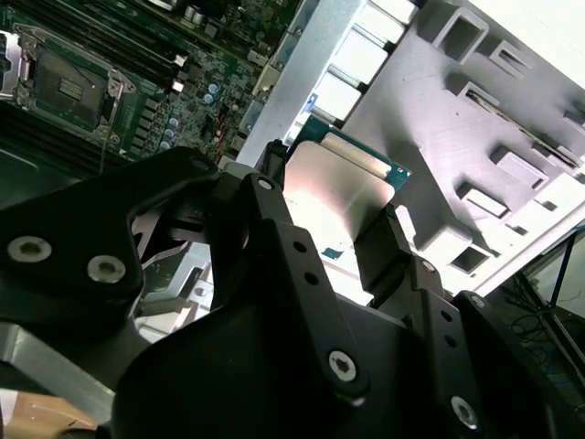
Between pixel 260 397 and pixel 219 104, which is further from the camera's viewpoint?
pixel 219 104

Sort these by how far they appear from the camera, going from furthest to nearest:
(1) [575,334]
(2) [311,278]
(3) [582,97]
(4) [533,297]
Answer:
(1) [575,334], (4) [533,297], (3) [582,97], (2) [311,278]

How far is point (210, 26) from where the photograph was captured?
0.23 m

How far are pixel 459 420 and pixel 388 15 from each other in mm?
298

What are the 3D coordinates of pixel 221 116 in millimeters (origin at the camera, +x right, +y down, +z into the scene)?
(-59, -85, 307)

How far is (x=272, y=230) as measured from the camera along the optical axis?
0.303 feet

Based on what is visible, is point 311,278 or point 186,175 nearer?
point 311,278

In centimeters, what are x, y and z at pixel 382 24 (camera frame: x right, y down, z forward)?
(7.4, -15.5, 29.0)

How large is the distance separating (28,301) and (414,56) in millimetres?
320

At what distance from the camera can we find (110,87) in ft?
1.01

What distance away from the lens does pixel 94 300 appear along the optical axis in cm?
6.3

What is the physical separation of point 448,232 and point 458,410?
0.611 feet

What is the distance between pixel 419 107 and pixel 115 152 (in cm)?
28.8

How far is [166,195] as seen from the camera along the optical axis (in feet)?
0.31

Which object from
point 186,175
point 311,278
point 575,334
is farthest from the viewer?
point 575,334

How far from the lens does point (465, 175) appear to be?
36.8 cm

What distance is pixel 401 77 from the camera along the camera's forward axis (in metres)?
0.31

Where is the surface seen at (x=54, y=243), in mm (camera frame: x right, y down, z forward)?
(-45, 5, 68)

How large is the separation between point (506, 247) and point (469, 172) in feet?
0.41

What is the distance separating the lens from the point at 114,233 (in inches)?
3.00

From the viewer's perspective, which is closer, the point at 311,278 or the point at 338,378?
the point at 338,378

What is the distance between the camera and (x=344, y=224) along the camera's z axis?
0.15 metres

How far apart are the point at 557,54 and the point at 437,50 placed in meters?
0.09
